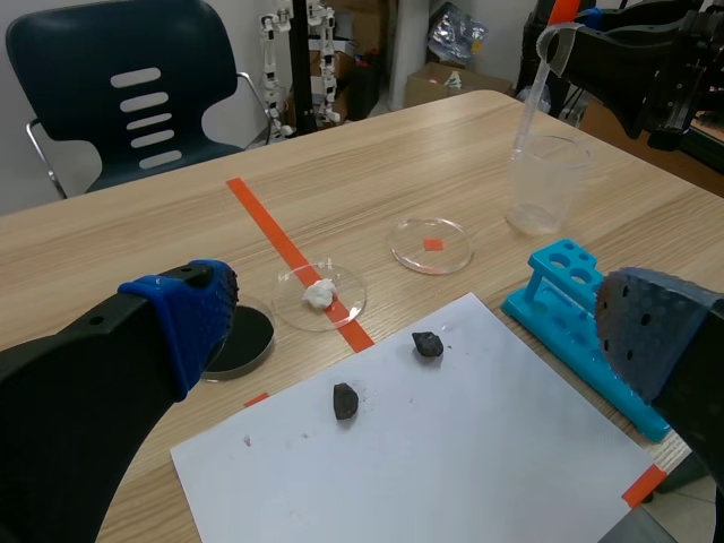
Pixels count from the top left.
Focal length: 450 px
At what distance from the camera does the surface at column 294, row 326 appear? 41.3 cm
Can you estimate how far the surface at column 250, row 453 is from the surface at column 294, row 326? 12.3 cm
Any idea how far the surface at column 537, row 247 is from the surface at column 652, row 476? 25.8 cm
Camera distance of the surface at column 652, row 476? 32.4 cm
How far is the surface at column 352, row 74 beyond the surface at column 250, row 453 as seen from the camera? 181.6 cm
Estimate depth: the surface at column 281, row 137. 195.6 cm
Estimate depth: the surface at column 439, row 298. 44.5 cm
